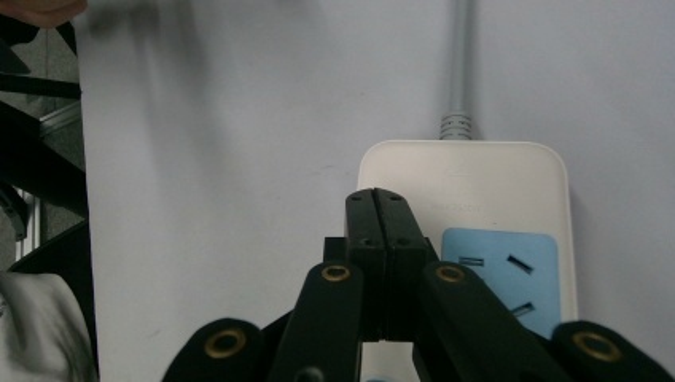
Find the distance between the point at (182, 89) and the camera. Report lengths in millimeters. Its depth is about 210 millimeters.
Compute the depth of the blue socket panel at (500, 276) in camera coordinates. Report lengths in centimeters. 10.8 centimeters.
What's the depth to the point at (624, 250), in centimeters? Roughly 12.7 centimeters.
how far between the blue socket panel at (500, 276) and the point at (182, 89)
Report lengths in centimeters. About 19.8 centimeters, straight-line.
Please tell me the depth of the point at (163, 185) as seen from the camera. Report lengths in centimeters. About 18.9 centimeters from the camera.
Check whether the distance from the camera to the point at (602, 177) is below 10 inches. yes
